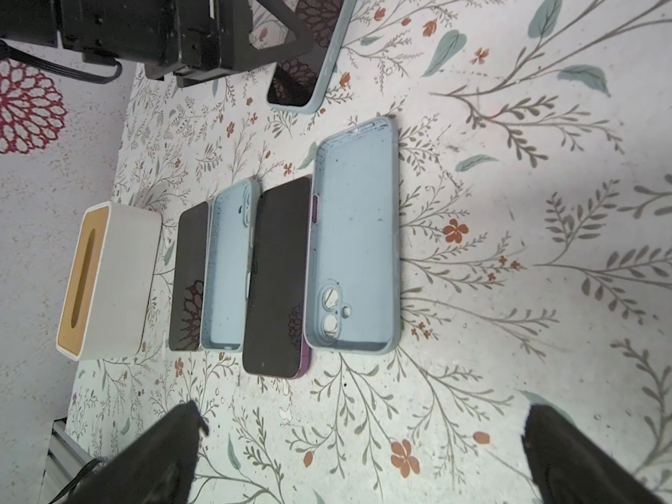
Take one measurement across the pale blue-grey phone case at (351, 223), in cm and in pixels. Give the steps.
Real size ≈ 15.5 cm
Opposite edges: (351, 128), (351, 351)
Apparent size = 351 − 128 = 223 px
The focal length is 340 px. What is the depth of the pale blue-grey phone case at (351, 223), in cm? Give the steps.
Distance from the camera = focal length × real size ÷ apparent size = 340 × 15.5 ÷ 223 = 23.6 cm
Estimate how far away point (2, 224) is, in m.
0.566
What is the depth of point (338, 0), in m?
0.299
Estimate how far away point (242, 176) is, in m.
0.356
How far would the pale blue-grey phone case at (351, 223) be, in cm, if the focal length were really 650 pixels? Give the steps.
Distance from the camera = focal length × real size ÷ apparent size = 650 × 15.5 ÷ 223 = 45.2 cm
